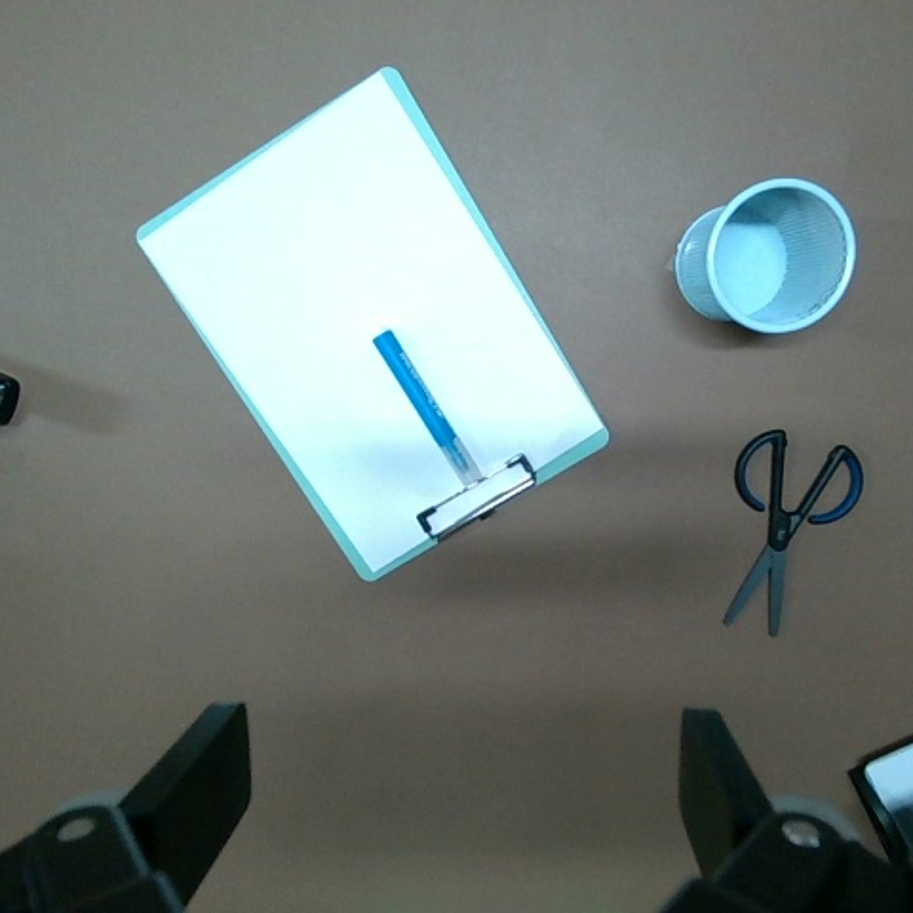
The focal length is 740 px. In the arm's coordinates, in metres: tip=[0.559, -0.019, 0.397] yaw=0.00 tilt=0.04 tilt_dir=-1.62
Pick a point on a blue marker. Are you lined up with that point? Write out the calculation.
Blue marker: pixel (390, 350)
Where the gripper would land: (501, 457)
Error right in the picture: about -0.078 m
Error up in the picture: about 0.080 m
Picture right, in the arm's axes = (cos(yaw), sin(yaw)) = (cos(0.00), sin(0.00)) = (1.000, 0.000)
Picture up, in the arm's axes = (-sin(yaw), cos(yaw)) = (0.000, 1.000)
Move = error right * picture right + error up * picture up = -0.078 * (1.000, 0.000) + 0.080 * (0.000, 1.000) = (-0.078, 0.080) m
New position = tip + move = (0.559, -0.019) + (-0.078, 0.080) = (0.481, 0.061) m
Length of the move = sqrt((-0.078)^2 + 0.080^2) = 0.112 m
Lined up (within 0.02 m)? 0.112 >= 0.02, so no
